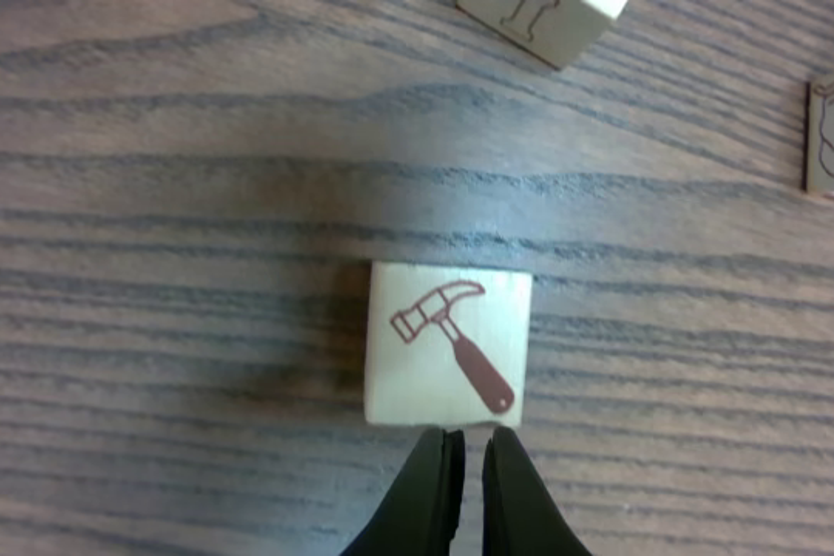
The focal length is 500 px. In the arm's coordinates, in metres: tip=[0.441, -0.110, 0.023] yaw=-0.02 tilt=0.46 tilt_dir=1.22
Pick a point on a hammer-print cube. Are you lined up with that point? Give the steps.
Hammer-print cube: at (447, 343)
Where the gripper would land: (433, 411)
Offset right in the picture ≈ -0.001 m
Offset up in the picture ≈ 0.022 m
Picture right, in the arm's axes = (cos(yaw), sin(yaw)) = (cos(-0.02), sin(-0.02)) = (1.000, -0.020)
Picture up, in the arm's axes = (-sin(yaw), cos(yaw)) = (0.020, 1.000)
Move = offset right × picture right + offset up × picture up = -0.001 × (1.000, -0.020) + 0.022 × (0.020, 1.000) = (-0.001, 0.022) m
Goal = tip + move = (0.441, -0.110) + (-0.001, 0.022) = (0.440, -0.088) m
Length of the move = √((-0.001)² + 0.022²) = 0.022 m
Lined up (within 0.02 m)? 0.022 ≥ 0.02, so no
